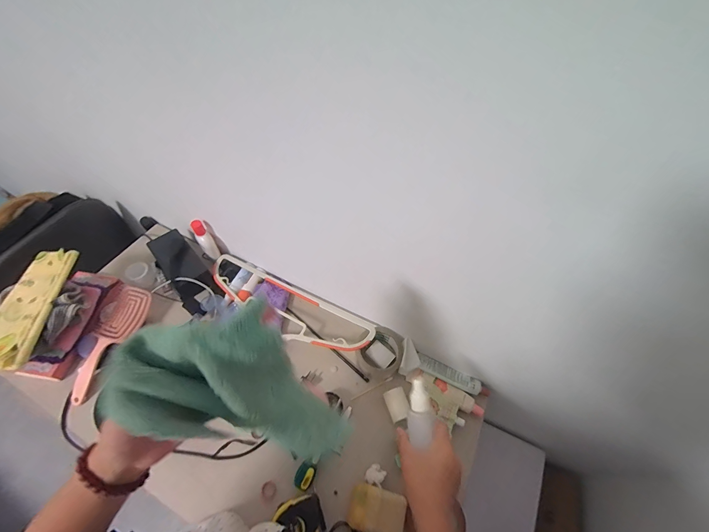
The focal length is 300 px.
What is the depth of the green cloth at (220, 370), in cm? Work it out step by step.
Edges: (98, 391), (349, 427)
True span ≈ 24.4 cm
Apparent span = sqrt((349 - 98)^2 + (427 - 391)^2) = 254 px
Depth = focal length * true span / apparent span = 300 * 24.4 / 254 = 28.8 cm
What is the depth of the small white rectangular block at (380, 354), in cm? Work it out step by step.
Edges: (371, 344), (390, 364)
True span ≈ 5.7 cm
Apparent span = sqrt((390 - 371)^2 + (364 - 344)^2) = 28 px
Depth = focal length * true span / apparent span = 300 * 5.7 / 28 = 61.1 cm
